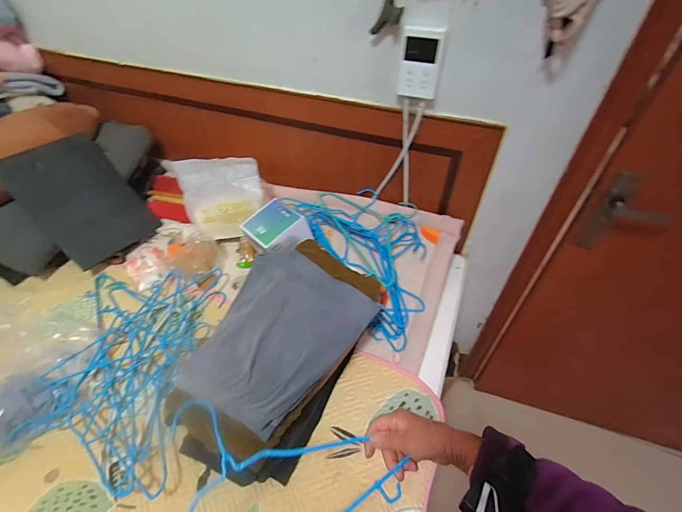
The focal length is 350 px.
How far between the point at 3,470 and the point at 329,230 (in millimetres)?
837

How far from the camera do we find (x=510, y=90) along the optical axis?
737 mm

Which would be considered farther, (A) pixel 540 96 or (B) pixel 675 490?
(B) pixel 675 490

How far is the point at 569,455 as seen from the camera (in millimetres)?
1274

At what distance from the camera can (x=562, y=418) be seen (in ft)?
4.209

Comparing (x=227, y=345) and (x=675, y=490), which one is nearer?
(x=227, y=345)

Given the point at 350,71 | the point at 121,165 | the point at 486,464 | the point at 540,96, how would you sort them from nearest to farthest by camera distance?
the point at 486,464 < the point at 540,96 < the point at 350,71 < the point at 121,165

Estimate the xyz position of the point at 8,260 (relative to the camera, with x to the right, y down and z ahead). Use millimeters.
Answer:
(-861, 13, 900)

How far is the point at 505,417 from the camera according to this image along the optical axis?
1.392m

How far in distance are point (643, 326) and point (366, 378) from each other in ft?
2.620

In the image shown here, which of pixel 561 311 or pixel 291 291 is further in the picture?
pixel 561 311

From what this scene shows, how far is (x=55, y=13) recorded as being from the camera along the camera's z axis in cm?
107.6

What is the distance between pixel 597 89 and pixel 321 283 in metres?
0.662

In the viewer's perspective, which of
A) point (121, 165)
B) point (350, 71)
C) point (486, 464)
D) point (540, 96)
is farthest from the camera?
point (121, 165)

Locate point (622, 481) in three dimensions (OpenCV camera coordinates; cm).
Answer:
(98.6, 79.2, 121.8)

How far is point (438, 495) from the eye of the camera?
1.078m

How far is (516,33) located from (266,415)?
81.9 centimetres

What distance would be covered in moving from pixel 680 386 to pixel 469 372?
0.636 meters

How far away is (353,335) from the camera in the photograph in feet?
2.261

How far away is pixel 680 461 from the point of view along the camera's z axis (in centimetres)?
121.6

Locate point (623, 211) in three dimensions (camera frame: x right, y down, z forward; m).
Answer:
(0.583, -0.092, 0.717)

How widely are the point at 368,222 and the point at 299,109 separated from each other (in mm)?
360

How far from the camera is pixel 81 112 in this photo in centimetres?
106.4
